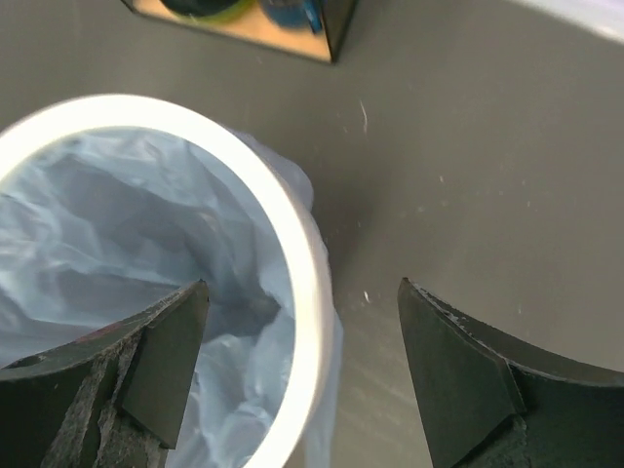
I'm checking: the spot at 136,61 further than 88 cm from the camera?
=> No.
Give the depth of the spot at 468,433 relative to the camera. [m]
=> 0.086 m.
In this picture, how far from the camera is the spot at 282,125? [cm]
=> 48.8 cm.
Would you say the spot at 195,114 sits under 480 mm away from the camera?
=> Yes.
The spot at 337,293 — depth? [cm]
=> 46.5 cm.
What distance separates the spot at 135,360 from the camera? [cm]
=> 8.6 cm.
